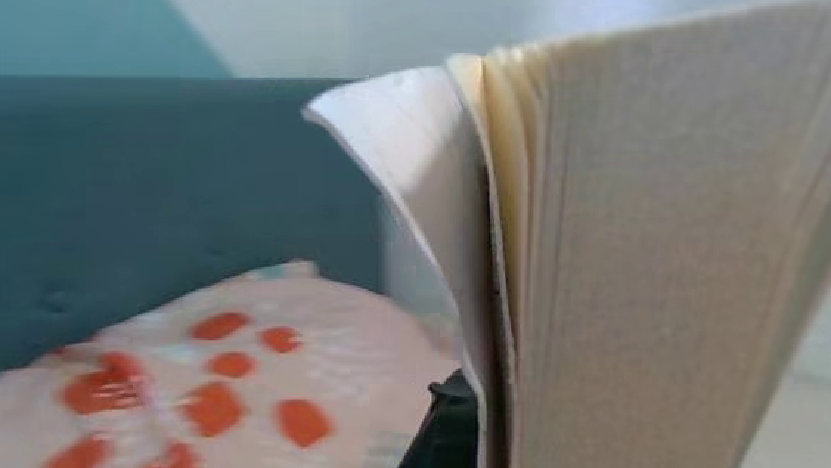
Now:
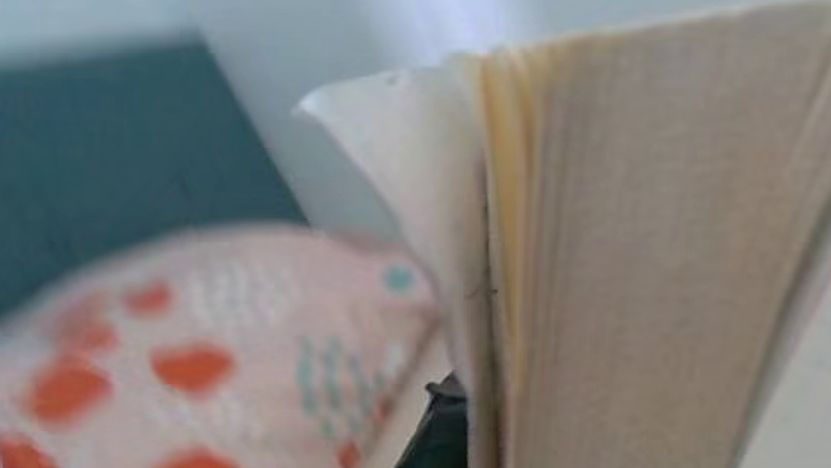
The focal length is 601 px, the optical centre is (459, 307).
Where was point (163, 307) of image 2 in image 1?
[289, 354]
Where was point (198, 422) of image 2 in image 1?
out of view
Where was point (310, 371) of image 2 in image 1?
[380, 451]
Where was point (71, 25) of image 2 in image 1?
[278, 44]
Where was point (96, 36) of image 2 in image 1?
[292, 57]
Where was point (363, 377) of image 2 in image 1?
hidden
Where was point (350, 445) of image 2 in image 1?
out of view
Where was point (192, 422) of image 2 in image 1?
out of view
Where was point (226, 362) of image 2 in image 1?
[325, 424]
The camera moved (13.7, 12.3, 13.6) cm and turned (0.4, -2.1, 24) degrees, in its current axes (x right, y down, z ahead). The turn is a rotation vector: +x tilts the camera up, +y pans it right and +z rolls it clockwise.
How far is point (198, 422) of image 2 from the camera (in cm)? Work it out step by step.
Match in image 1: out of view, so can't triangulate
Depth by eye ≈ 44.6 cm
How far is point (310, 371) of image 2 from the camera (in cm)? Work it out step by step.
Match in image 1: (380, 451)
Lens distortion: small
Corrected for the turn = (380, 451) rotated by (-0.4, 2.1, -24) degrees = (468, 470)
Shift in x = 468 - 310 = 158 px
Pixels from centre = 468 - 459 = 9 px
Depth = (focal length · move right - pixels from centre · move ahead) / shift = (601 · 13.7 - 9 · 13.6) / 158 = (8233.7 - 122.4) / 158 = 8111.3 / 158 = 51.3 cm
